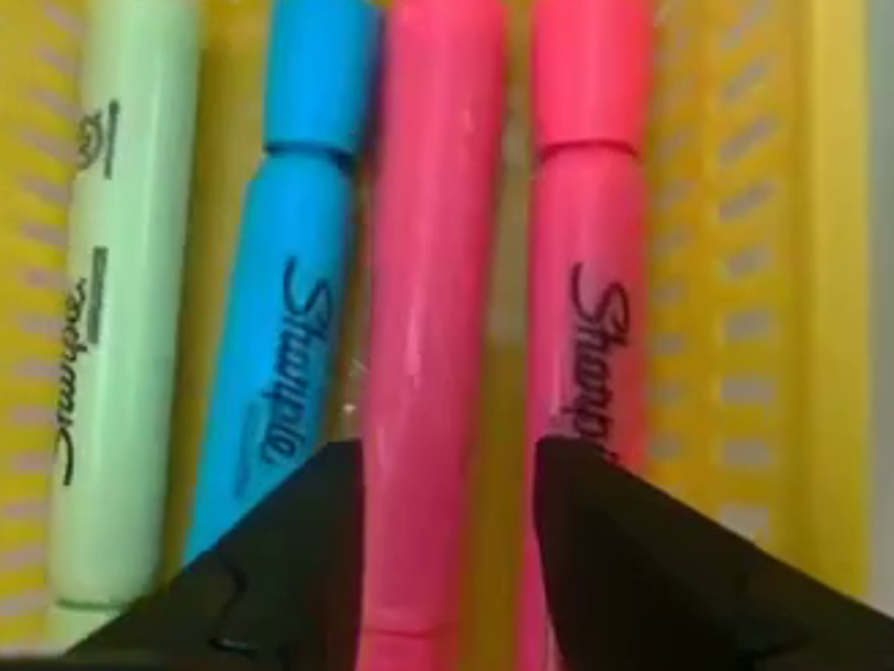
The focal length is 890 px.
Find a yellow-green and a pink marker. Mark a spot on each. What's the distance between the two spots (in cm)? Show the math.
Yellow-green: at (118, 295), depth ~ 13.2 cm
Pink marker: at (432, 241), depth ~ 11.9 cm
Gap across the image ~ 4.6 cm
Depth gap = 13.2 - 11.9 = 1.3 cm
Total distance = sqrt(gap across the image**2 + depth gap**2) = sqrt(4.6**2 + 1.3**2) = 4.8 cm
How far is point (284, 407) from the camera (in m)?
0.119
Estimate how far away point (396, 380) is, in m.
0.117
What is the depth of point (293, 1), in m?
0.126
